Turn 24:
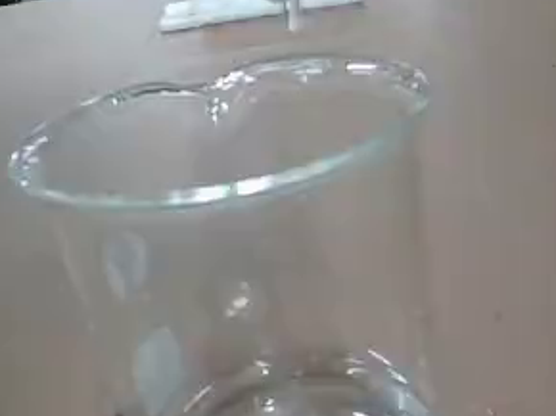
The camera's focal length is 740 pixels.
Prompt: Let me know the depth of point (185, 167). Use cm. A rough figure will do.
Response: 15

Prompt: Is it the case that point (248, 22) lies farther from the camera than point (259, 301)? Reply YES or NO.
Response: YES

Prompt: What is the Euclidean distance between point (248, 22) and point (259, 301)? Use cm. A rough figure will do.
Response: 70

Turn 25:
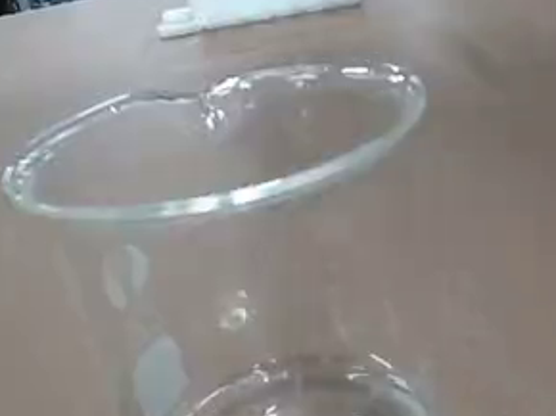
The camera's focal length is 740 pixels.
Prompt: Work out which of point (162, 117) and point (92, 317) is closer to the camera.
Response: point (162, 117)

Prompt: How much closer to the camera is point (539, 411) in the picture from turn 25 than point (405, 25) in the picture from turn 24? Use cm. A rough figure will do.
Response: 45

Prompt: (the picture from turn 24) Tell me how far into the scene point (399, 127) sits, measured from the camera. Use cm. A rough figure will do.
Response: 12

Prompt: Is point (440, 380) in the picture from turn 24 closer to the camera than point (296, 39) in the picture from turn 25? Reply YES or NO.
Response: YES

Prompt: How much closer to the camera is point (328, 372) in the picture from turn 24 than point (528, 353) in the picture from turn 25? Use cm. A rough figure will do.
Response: 7

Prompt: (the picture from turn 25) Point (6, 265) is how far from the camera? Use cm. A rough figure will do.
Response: 34

